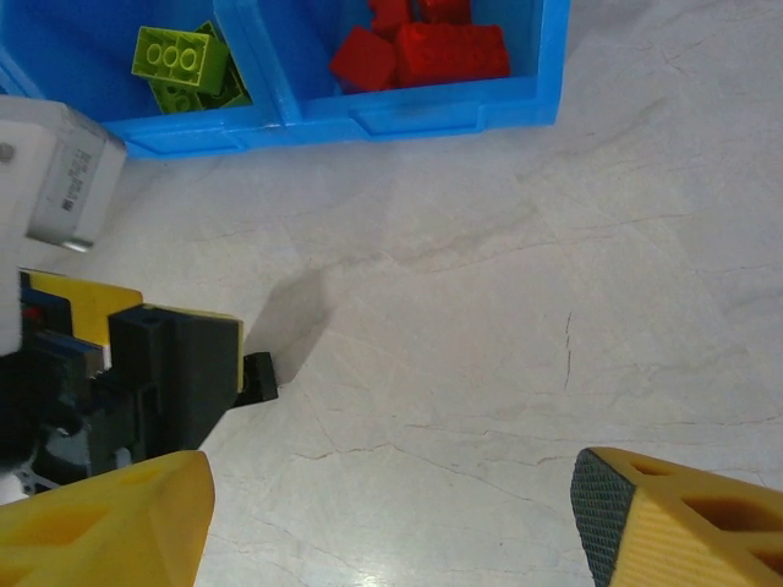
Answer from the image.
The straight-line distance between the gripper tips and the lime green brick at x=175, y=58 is 13 in.
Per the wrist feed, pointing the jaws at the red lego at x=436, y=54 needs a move up.
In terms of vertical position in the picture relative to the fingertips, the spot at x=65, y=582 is further down.
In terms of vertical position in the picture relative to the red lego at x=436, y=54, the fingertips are further down.
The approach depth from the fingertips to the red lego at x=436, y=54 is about 9 in.
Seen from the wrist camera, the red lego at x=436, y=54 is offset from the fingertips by 1 in to the right.
